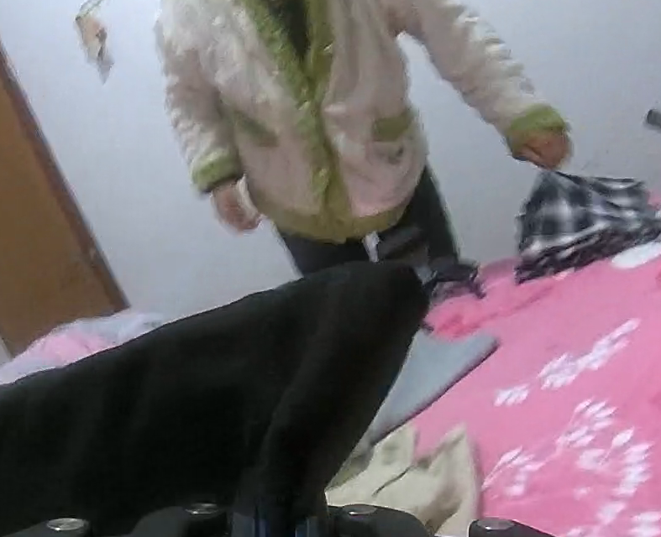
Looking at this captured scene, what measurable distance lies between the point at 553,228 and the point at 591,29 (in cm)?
89.2

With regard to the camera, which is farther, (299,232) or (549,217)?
(299,232)

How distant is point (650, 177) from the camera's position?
5.051 feet

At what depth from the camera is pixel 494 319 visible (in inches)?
33.61

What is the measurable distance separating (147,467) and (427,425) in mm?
533

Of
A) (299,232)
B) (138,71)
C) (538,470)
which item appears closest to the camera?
(538,470)

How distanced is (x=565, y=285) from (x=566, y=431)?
370 mm

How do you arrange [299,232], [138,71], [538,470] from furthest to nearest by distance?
[138,71] → [299,232] → [538,470]

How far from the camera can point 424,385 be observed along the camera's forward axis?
738 mm

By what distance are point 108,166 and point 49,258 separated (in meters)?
0.529

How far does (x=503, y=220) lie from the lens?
68.53 inches

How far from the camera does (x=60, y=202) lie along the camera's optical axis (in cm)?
225.9

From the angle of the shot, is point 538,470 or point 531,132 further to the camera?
point 531,132

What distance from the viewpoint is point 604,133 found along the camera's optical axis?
1552 mm

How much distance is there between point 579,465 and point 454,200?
54.33 inches

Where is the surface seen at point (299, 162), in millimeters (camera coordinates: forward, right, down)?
(1127, -55, -193)

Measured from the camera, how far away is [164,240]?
215.8cm

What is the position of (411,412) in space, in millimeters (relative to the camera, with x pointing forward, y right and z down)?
(691, 93, 161)

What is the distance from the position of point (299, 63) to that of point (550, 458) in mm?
796

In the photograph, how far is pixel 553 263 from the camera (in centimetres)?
89.2

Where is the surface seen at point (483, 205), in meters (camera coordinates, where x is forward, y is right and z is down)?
(1.746, 0.435, -0.182)

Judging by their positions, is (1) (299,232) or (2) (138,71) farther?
(2) (138,71)

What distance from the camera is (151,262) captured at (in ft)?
7.228
